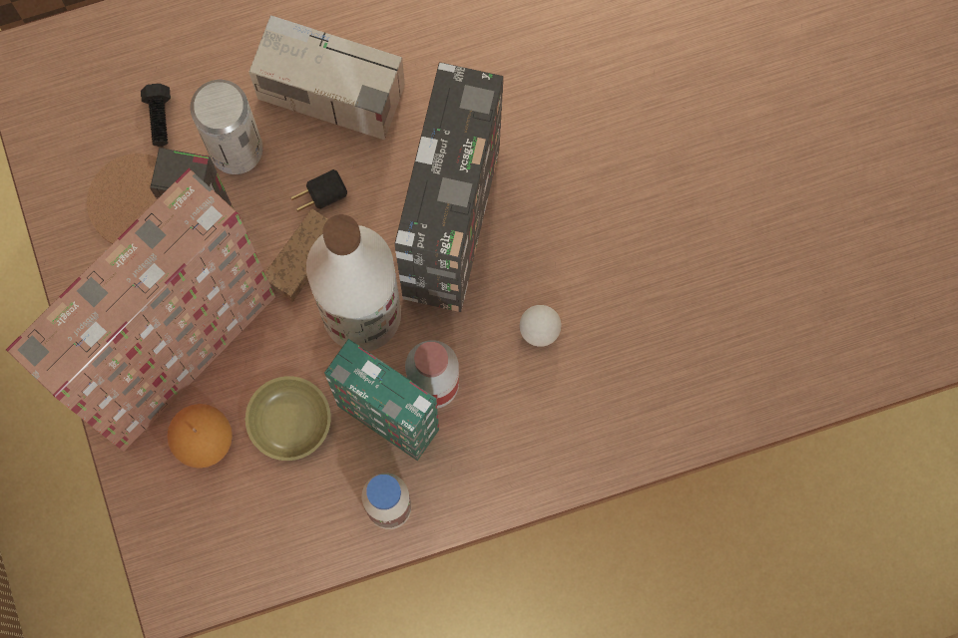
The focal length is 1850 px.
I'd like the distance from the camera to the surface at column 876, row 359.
About 1.8 metres.
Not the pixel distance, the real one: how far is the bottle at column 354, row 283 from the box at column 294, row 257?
About 0.2 metres.
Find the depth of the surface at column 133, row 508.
About 1.7 metres.
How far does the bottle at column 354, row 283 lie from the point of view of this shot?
About 1.6 metres.
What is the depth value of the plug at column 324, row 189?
About 1.8 metres.
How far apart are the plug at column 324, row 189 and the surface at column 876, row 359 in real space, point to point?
About 0.6 metres.
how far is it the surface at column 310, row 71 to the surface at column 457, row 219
About 0.3 metres.
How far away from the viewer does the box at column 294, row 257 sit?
About 1.8 metres.
